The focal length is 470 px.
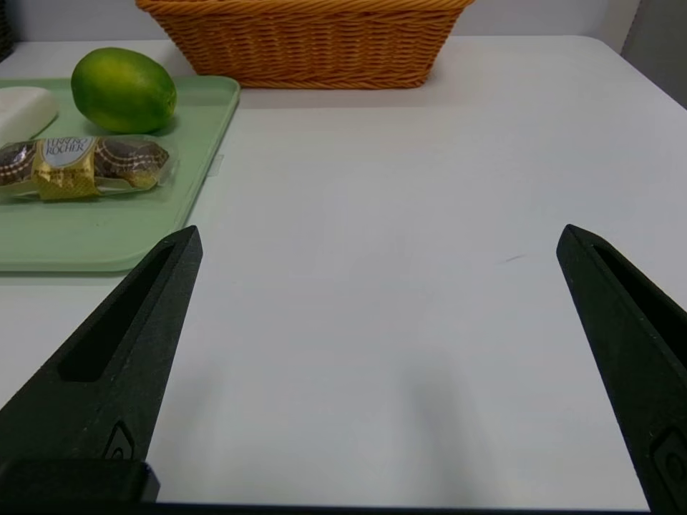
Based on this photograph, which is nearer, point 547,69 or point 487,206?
point 487,206

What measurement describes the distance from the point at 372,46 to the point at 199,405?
33.8 cm

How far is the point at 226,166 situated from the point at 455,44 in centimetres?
33.8

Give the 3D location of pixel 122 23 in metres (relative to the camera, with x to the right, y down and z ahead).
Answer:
(-0.272, -0.289, 0.567)

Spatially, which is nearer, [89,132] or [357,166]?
[357,166]

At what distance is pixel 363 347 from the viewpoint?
22.6 centimetres

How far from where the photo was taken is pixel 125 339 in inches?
3.14

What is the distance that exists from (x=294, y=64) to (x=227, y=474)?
14.40 inches

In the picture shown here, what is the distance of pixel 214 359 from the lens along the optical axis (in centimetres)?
22.2

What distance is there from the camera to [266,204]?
0.313 metres

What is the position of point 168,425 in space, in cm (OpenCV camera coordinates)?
(-7.5, 7.2, 19.6)

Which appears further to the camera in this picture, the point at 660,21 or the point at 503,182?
the point at 660,21

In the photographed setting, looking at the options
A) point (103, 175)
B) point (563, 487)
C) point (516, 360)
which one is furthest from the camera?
point (103, 175)

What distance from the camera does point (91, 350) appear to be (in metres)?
0.079

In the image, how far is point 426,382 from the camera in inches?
8.27

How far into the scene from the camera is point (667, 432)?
0.249 ft

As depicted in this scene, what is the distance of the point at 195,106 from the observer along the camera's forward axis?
16.68 inches

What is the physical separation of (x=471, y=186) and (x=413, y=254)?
0.086m

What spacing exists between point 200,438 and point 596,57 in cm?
54.4

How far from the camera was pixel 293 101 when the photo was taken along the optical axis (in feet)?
1.419

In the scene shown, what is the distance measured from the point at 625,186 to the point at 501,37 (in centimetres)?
31.8

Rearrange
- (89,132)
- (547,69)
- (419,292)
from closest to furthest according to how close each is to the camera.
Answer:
(419,292), (89,132), (547,69)

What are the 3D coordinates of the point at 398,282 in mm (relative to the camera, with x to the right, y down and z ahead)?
(30, 14, 258)
